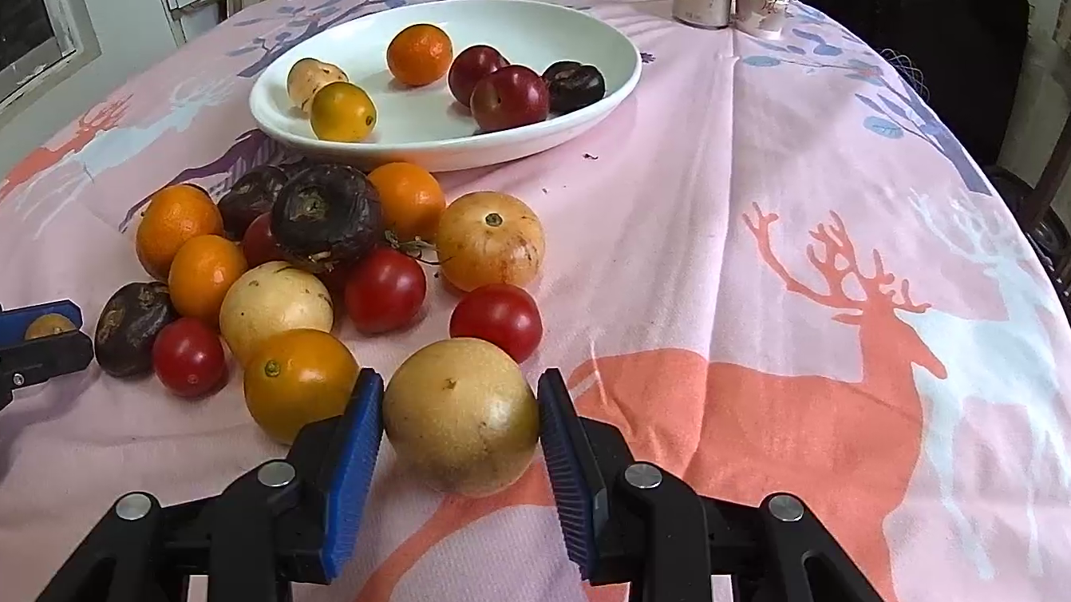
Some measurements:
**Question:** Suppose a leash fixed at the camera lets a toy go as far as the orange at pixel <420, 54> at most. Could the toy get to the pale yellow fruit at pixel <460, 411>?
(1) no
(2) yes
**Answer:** (2)

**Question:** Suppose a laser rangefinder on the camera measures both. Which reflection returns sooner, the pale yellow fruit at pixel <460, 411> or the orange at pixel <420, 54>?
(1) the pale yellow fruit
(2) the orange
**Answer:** (1)

